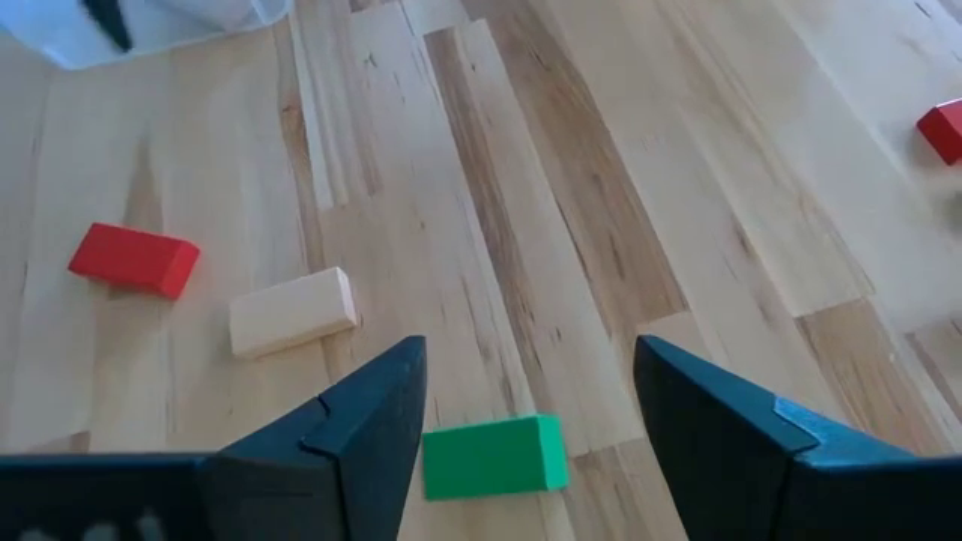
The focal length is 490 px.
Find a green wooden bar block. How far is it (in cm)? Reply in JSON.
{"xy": [493, 454], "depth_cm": 21.1}
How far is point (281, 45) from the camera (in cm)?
33.9
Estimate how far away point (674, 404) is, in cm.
8.7
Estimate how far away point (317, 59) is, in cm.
33.1
